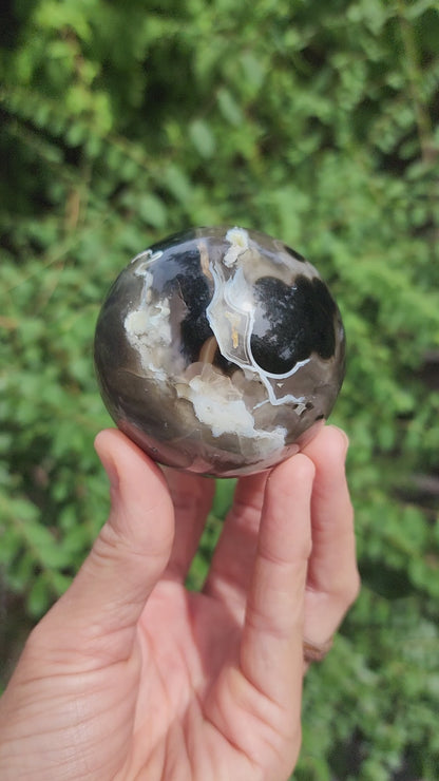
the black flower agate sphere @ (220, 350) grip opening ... 7.1 centimeters.
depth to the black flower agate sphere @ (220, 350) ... 25.8 centimeters.
